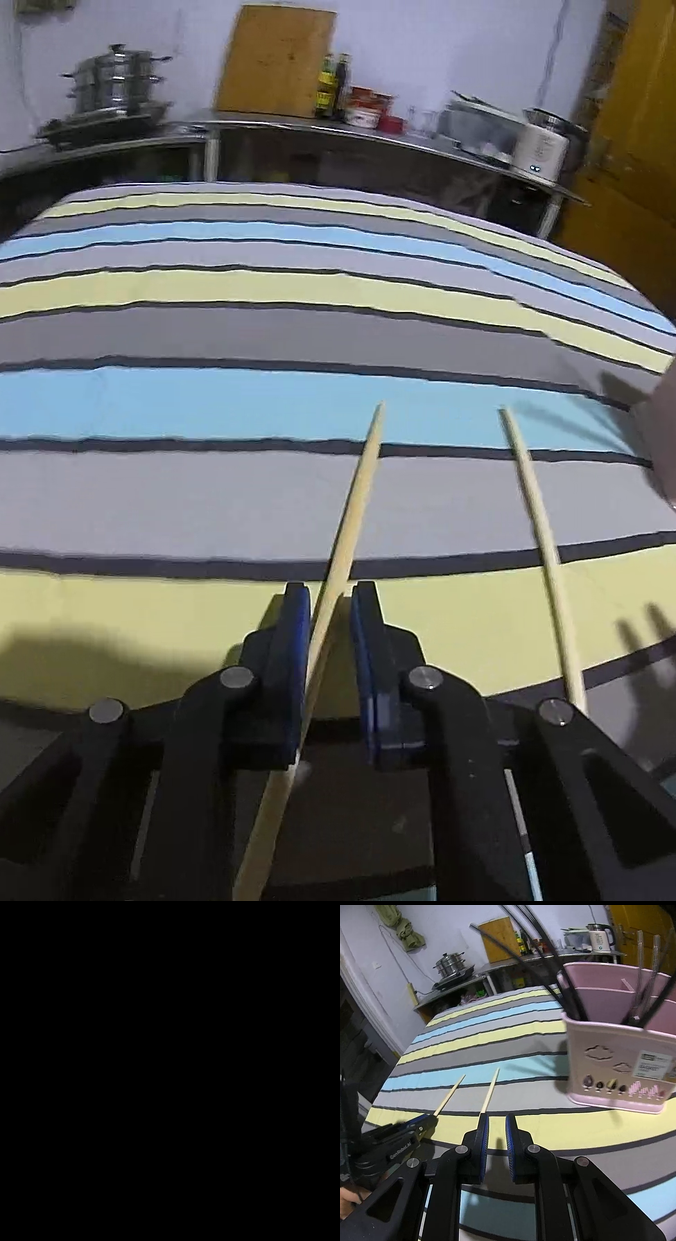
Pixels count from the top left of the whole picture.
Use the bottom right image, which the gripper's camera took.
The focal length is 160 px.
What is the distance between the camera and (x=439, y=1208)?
3.8 centimetres

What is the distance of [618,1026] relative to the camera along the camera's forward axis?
0.307 feet

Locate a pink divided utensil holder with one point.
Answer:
[626, 1050]

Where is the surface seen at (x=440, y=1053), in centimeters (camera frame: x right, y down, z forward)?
(-16.5, -4.9, 36.3)

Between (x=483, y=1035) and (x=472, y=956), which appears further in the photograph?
(x=472, y=956)

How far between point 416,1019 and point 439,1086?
1296 millimetres

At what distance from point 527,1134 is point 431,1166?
0.061 m

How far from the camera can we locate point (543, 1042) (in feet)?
0.886

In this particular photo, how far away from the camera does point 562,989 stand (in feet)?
0.399

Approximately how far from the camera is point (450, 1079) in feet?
0.934

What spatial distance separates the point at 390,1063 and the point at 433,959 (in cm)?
151.1

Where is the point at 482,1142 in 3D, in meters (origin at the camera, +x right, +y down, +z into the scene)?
(-0.014, 0.040, 0.085)

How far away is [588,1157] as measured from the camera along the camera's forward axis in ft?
0.433

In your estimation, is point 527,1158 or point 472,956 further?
point 472,956

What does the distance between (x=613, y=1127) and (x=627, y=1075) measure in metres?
0.062

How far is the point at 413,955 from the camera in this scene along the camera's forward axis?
1.119m

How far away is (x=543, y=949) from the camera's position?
104.3 centimetres

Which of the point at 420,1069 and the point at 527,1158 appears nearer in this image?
the point at 527,1158

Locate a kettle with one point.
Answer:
(599, 936)
